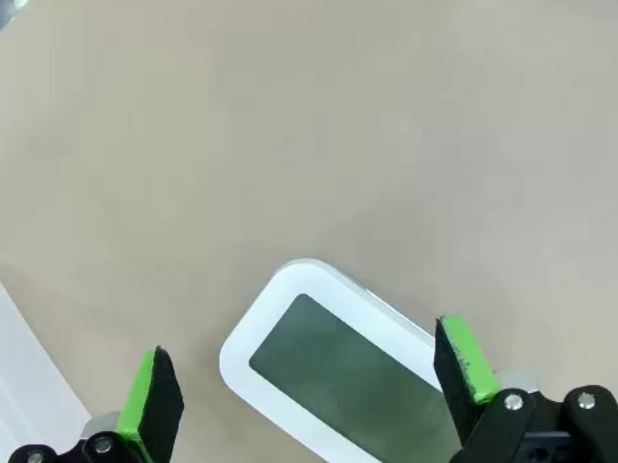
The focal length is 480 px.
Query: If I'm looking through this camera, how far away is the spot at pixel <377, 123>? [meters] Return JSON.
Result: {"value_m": 0.25}
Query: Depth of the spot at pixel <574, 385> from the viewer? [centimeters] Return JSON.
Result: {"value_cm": 23}
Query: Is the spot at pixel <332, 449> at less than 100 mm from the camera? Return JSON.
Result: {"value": false}
